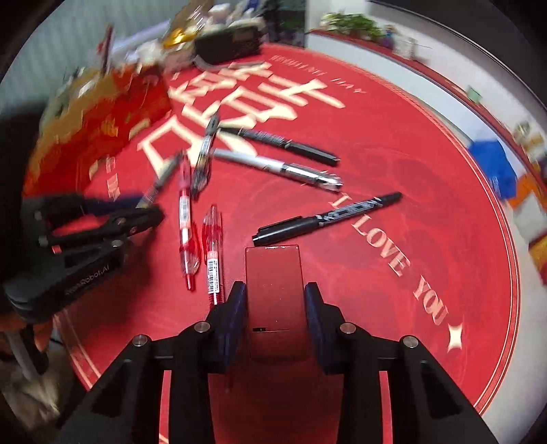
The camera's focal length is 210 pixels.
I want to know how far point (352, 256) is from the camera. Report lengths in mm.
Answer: 152 millimetres.
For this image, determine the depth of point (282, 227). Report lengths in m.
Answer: 0.155 metres.
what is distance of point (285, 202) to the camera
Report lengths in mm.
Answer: 174 millimetres.
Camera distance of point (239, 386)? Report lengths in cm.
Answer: 11.2 centimetres.
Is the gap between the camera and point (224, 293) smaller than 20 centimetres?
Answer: Yes.
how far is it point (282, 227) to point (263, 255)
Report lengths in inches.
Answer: 1.4 inches.
